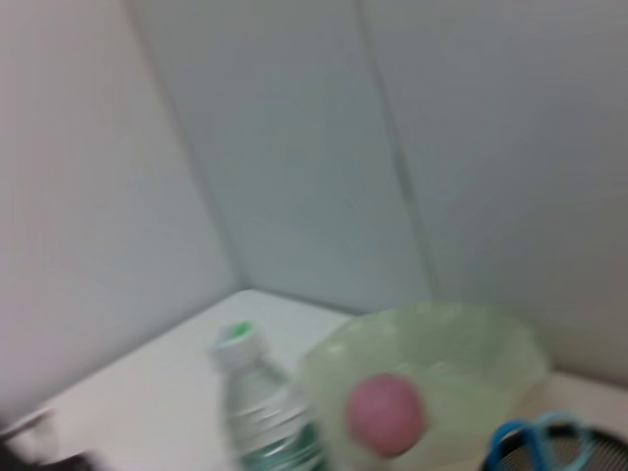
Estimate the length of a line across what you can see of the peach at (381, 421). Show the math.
Physical size ≈ 6.1 cm
Edge pixels: (365, 446), (408, 382)
Size in pixels = √((408 - 365)² + (446 - 382)²) = 77 px
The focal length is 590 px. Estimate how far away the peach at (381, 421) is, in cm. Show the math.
Depth = focal length · physical size / size in pixels = 590 · 6.1 / 77 = 46.7 cm
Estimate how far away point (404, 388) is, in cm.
48.0
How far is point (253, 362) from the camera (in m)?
0.363
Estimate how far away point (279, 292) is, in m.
0.867
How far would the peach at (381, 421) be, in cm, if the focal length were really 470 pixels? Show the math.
Depth = focal length · physical size / size in pixels = 470 · 6.1 / 77 = 37.2 cm
